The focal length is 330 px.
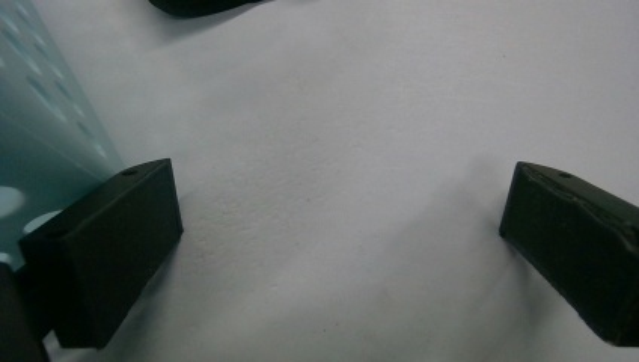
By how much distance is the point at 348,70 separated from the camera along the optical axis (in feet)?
0.391

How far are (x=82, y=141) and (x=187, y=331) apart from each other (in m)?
0.053

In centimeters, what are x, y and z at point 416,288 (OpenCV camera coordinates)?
(2.7, 3.0, 9.0)

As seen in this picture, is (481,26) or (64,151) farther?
(481,26)

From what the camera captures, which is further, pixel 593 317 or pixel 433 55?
pixel 433 55

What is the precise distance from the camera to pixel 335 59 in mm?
121

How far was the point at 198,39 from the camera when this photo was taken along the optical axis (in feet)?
0.403

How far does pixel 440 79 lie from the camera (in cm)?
11.9

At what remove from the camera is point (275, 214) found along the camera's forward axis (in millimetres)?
98

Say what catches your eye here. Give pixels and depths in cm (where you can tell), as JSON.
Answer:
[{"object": "dark glove", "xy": [199, 6]}, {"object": "turquoise basket", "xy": [38, 136], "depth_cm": 5.7}, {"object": "pale grey mat", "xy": [339, 136], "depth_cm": 10.8}]

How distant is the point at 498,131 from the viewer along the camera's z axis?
0.365 feet

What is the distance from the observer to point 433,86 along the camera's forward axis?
118 millimetres

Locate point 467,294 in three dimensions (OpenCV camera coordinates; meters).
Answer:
(0.041, 0.031, 0.090)

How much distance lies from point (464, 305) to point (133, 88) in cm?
12.7

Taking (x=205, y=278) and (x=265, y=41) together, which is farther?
(x=265, y=41)

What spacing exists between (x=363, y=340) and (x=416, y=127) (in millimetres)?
68

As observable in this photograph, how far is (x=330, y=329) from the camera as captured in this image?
0.086 metres

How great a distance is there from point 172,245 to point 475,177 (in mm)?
92
